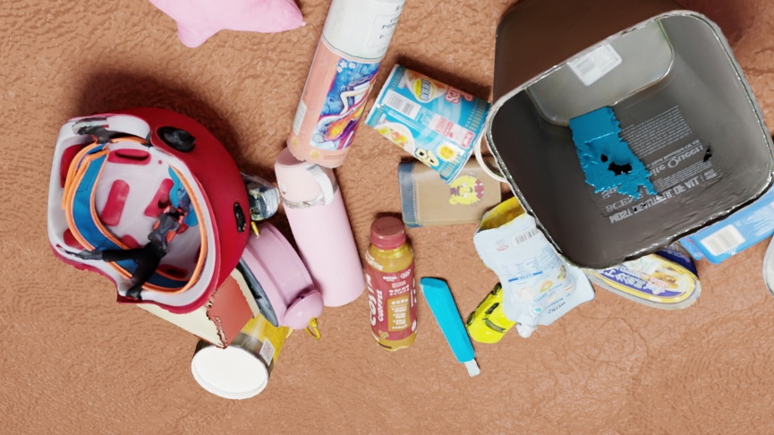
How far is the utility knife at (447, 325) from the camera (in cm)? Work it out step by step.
Edges: (428, 277), (477, 374)
Physical size across the line of sight ≈ 13.8 cm
Apparent size = √((477 − 428)² + (374 − 277)²) = 109 px
Focal length ≈ 820 px
Depth = focal length × physical size / apparent size = 820 × 13.8 / 109 = 103.8 cm
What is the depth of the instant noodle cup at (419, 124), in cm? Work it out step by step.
Edges: (376, 96), (474, 147)
Physical size across the line of sight ≈ 11.3 cm
Apparent size = √((474 − 376)² + (147 − 96)²) = 110 px
Depth = focal length × physical size / apparent size = 820 × 11.3 / 110 = 84.2 cm
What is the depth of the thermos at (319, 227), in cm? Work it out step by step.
Edges: (287, 148), (340, 306)
Physical size across the line of sight ≈ 19.0 cm
Apparent size = √((340 − 287)² + (306 − 148)²) = 167 px
Depth = focal length × physical size / apparent size = 820 × 19.0 / 167 = 93.3 cm
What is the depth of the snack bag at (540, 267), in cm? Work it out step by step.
Edges: (493, 207), (558, 317)
Physical size across the line of sight ≈ 14.8 cm
Apparent size = √((558 − 493)² + (317 − 207)²) = 128 px
Depth = focal length × physical size / apparent size = 820 × 14.8 / 128 = 94.8 cm
